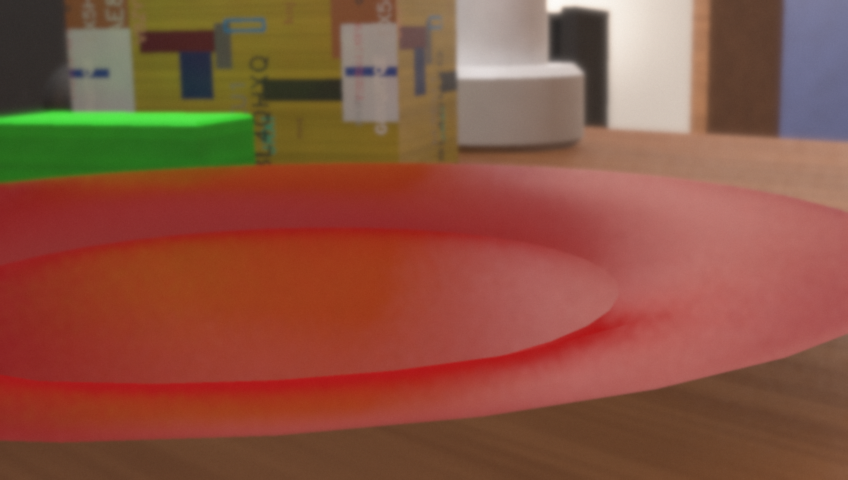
Measured in 3D, the distance from the point at (771, 45) to the point at (194, 239) is 186.6 centimeters.
The distance from the camera to the point at (618, 292) comes out to 20.4 centimeters.
The distance from the camera to the point at (426, 100) exceeds that to the point at (194, 239) by 13.0 centimeters.
